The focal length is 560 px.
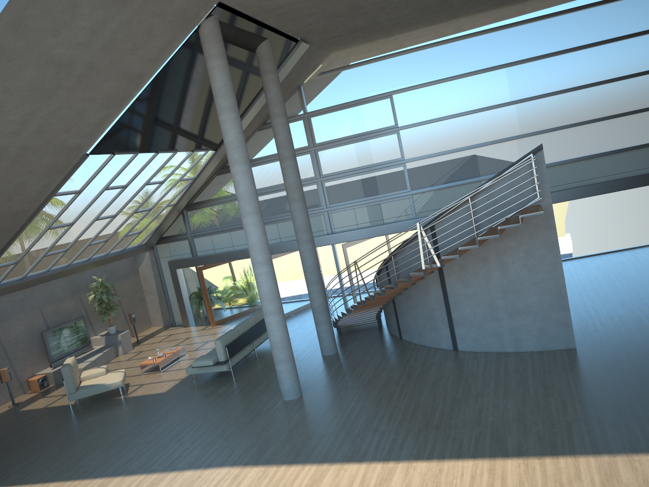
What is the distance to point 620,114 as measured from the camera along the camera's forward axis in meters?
14.3

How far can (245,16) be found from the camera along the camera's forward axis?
34.3 ft

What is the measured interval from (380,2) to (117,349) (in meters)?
12.1

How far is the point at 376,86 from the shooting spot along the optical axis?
15.2 metres

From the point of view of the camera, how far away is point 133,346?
17.6 metres

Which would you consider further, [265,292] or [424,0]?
[424,0]

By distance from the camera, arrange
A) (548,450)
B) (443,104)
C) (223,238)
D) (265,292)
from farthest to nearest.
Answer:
1. (223,238)
2. (443,104)
3. (265,292)
4. (548,450)

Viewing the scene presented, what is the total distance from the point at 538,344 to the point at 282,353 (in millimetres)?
4626

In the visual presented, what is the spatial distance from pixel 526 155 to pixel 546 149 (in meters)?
5.73

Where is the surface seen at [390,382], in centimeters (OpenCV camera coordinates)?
(119, 251, 1020)

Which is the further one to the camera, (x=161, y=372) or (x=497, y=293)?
(x=161, y=372)

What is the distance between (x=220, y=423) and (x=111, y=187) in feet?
20.0

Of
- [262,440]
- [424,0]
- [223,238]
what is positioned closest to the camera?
[262,440]

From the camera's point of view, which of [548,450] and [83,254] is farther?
[83,254]

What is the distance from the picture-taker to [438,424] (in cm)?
818

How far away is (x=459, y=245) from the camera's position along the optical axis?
34.5 feet

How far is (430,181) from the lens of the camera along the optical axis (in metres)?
15.3

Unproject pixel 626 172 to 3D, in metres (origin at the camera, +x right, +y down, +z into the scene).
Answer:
(7.78, -1.82, 14.49)

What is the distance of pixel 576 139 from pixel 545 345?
6882 mm

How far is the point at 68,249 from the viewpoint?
46.6 feet

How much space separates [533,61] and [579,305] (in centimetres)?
645

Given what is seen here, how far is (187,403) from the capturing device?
37.2 feet

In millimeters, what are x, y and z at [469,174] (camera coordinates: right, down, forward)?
(3887, -1846, 15086)
